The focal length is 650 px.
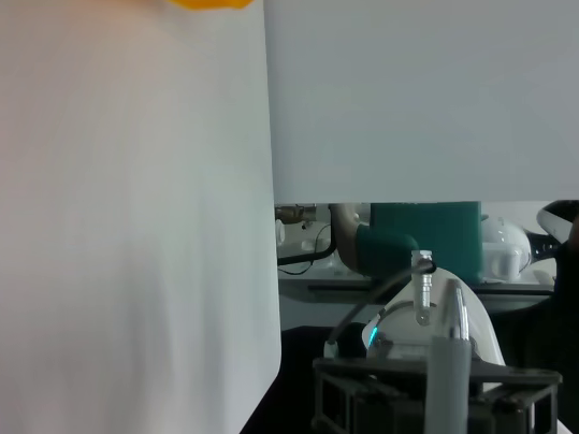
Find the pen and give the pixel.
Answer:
(444, 400)

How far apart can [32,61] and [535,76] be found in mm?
553

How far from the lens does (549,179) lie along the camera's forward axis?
0.73 meters

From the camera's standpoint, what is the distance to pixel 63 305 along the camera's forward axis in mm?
349

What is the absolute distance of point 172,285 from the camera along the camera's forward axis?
1.604 ft

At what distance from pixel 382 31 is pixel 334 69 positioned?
0.222 ft

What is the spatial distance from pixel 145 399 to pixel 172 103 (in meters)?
0.22

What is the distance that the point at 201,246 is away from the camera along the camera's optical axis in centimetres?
54.7

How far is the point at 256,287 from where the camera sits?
701mm

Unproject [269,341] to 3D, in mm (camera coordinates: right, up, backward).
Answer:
(-23, -141, -744)

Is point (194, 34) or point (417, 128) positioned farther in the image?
point (417, 128)

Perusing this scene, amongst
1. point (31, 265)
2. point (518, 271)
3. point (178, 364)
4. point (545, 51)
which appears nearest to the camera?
point (31, 265)

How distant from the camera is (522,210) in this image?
2.15 metres

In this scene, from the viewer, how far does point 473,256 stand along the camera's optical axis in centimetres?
163.7

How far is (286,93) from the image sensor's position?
785 mm

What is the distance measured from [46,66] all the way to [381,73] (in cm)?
48.2

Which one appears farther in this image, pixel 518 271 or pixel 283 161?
pixel 518 271

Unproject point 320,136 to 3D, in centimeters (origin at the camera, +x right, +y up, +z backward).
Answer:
(3.7, 9.6, -78.3)
